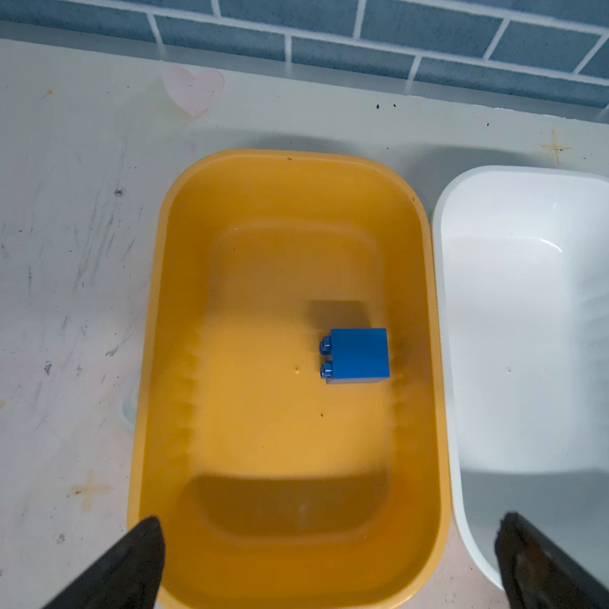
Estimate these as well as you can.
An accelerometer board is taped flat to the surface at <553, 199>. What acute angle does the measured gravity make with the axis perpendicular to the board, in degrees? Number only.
80
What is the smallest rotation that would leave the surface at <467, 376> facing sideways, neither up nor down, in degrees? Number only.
88
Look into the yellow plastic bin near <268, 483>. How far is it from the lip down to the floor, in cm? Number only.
6.3
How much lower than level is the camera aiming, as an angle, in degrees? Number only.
72
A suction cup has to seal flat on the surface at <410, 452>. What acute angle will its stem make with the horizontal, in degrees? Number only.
6
